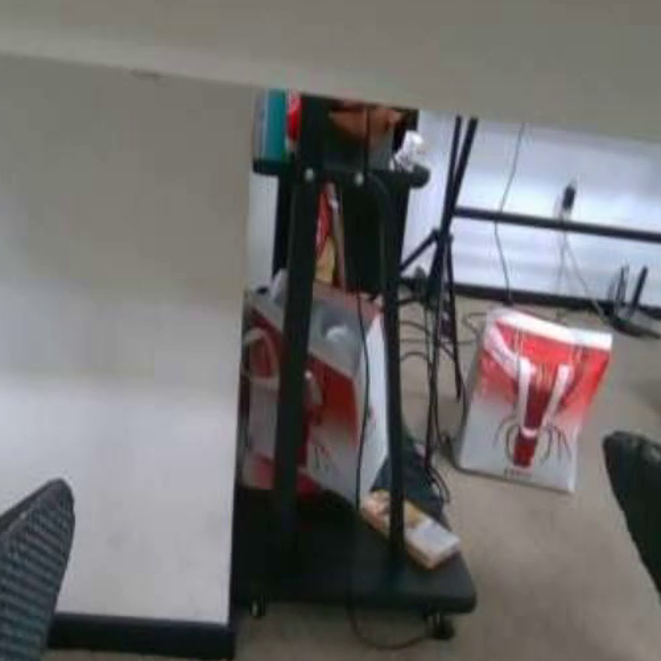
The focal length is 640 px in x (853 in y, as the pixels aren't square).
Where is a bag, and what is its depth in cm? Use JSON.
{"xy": [538, 371], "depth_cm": 148.9}
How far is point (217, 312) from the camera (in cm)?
84.2
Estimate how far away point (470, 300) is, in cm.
302.6
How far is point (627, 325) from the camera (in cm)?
291.3
